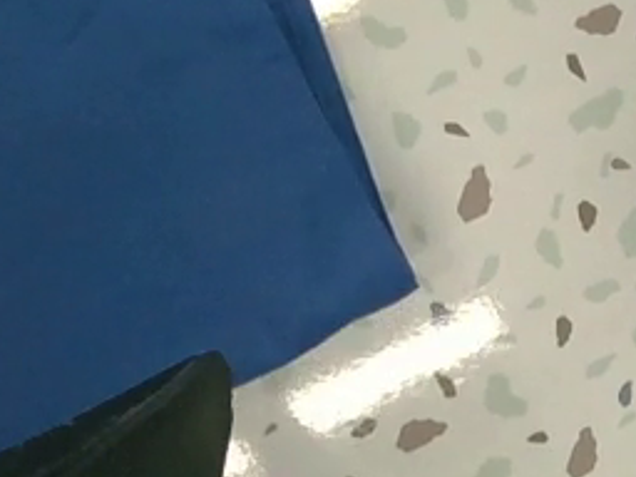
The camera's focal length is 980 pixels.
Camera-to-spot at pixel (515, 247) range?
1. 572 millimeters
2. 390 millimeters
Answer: 2. 390 millimeters
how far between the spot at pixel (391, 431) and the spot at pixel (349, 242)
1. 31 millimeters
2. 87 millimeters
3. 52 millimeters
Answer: 2. 87 millimeters
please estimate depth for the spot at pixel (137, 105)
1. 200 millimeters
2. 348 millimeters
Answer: 2. 348 millimeters
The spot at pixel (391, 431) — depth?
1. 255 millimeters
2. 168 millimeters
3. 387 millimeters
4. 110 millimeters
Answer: 3. 387 millimeters
